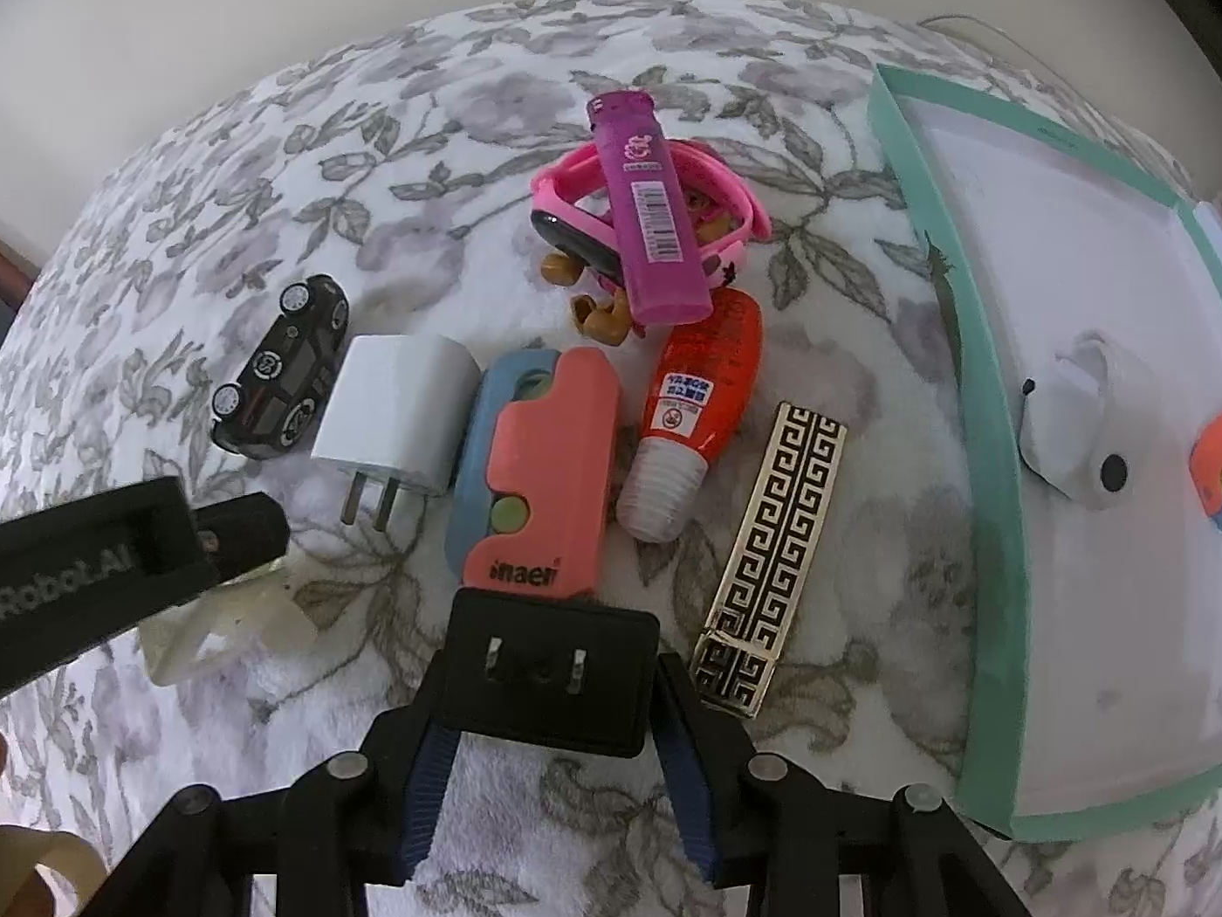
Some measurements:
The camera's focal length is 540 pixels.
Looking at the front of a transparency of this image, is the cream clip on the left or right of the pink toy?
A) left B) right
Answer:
A
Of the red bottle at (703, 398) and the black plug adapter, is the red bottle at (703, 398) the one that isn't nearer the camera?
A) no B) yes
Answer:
B
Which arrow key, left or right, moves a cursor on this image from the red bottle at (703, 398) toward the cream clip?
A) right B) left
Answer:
B
